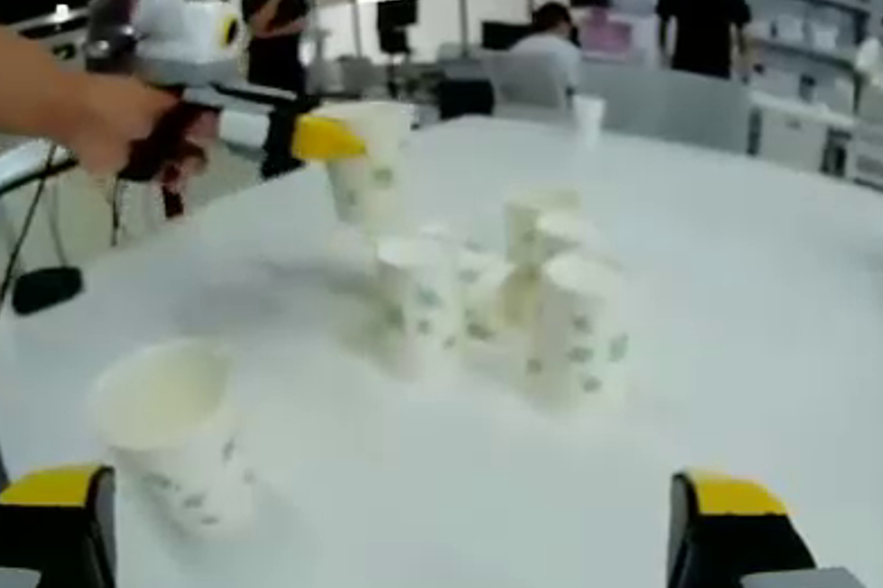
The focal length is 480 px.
**Question:** To grasp the wide plain white paper cup seen at (417,267), what opening width is needed?
(A) 2.0 in
(B) 4.2 in
(C) 9.1 in
**Answer:** (A)

**Question:** how long the wide plain white paper cup seen at (417,267) is?
(A) 1.8 in
(B) 3.6 in
(C) 7.3 in
(D) 14.7 in
**Answer:** (B)

**Question:** What depth would a depth sensor at the camera report for the wide plain white paper cup seen at (417,267)?
(A) 11.8 in
(B) 17.7 in
(C) 7.8 in
**Answer:** (A)

